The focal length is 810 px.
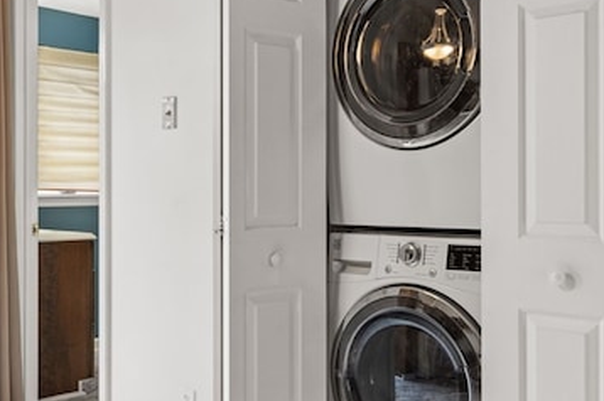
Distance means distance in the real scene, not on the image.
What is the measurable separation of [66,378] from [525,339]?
3.09 m

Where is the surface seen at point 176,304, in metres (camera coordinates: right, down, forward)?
(-0.49, 0.40, 3.11)

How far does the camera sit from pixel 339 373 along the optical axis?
2660 millimetres

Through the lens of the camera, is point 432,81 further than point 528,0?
Yes

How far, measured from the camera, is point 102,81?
3387 mm

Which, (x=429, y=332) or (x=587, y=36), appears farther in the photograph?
(x=429, y=332)

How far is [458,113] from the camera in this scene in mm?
2392

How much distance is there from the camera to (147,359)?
323 cm

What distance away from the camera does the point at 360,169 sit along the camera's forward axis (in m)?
2.65

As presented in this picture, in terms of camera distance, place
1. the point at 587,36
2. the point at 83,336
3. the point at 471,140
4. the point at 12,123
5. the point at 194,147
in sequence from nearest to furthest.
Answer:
the point at 587,36
the point at 471,140
the point at 194,147
the point at 12,123
the point at 83,336

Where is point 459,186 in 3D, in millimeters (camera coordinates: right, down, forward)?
(466, -43, 2413)

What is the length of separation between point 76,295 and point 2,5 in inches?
65.3

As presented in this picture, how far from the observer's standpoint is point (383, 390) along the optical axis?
256cm

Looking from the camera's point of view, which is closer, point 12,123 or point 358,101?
point 358,101

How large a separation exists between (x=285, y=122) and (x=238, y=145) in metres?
0.21

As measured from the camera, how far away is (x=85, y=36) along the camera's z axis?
590cm

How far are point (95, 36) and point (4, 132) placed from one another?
2.45 m

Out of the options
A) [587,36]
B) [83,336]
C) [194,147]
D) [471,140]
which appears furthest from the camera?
[83,336]

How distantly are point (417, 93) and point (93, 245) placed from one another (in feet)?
8.85

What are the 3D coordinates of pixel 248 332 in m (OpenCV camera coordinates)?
(-0.16, 0.40, 2.46)

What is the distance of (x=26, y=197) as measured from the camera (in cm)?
388

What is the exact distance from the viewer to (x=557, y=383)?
200cm

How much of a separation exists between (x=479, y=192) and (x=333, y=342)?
28.2 inches
